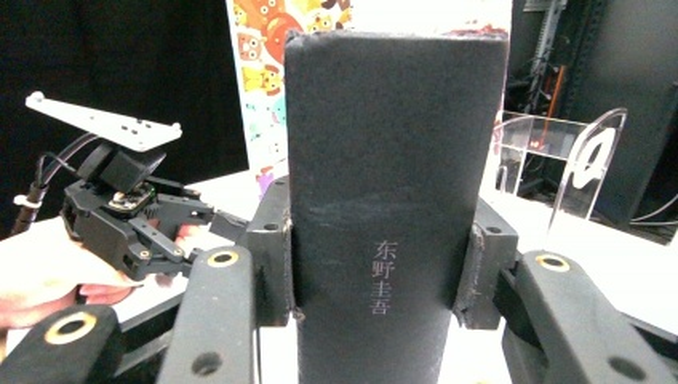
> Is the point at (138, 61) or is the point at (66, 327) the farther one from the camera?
point at (138, 61)
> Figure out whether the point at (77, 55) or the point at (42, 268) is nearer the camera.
point at (42, 268)
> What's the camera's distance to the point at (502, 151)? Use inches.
14.9
